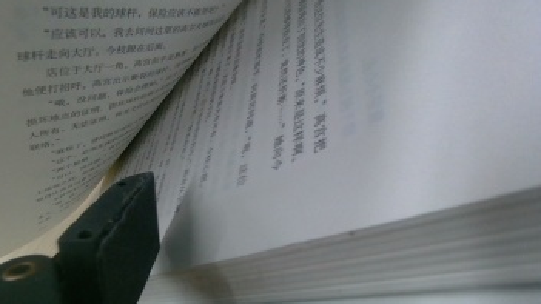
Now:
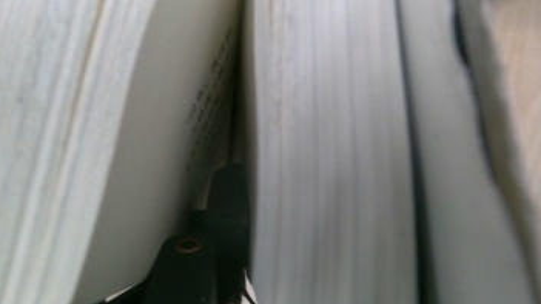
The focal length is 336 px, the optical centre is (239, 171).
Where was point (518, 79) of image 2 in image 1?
out of view
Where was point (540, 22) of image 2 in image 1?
out of view
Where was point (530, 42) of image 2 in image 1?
out of view
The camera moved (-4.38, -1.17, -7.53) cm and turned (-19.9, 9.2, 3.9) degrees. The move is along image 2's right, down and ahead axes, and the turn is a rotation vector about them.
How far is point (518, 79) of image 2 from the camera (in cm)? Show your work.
Same point in image 1: out of view, so can't triangulate
Depth: about 20.5 cm
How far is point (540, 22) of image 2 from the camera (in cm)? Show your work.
Same point in image 1: out of view, so can't triangulate
Depth: about 20.7 cm
